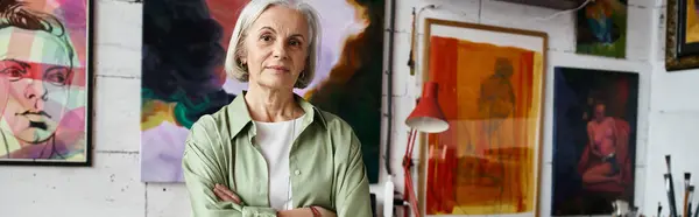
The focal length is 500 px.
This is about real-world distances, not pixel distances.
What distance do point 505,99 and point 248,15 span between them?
1202 mm

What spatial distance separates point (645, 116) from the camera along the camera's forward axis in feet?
6.91

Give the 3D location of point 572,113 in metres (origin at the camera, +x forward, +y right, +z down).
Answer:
(1.97, 0.87, 0.02)

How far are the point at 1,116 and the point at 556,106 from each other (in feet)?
6.02

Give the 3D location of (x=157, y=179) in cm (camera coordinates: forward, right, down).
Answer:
(148, -57, 21)

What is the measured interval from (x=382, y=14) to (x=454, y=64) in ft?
1.04

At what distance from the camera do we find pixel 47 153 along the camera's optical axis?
1.40 meters

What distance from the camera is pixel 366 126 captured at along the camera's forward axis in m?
1.67

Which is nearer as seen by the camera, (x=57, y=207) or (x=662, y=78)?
(x=57, y=207)

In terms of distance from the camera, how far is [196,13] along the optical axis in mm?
1496

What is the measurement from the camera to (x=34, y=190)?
139 centimetres

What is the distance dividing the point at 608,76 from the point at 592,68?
0.28 feet

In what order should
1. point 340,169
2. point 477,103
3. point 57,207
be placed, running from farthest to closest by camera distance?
1. point 477,103
2. point 57,207
3. point 340,169

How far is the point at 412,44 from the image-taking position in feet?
5.69

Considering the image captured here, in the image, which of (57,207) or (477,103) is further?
(477,103)

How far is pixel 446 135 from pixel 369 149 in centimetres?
30

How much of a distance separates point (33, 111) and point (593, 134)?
1949mm

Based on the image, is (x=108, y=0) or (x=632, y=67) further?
(x=632, y=67)

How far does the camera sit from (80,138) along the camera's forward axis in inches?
55.8

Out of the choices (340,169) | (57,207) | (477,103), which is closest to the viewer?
(340,169)

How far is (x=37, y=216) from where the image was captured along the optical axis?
1.40 meters

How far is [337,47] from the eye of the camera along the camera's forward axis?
1632mm

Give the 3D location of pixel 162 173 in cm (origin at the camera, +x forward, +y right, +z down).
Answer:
(149, -55, 19)
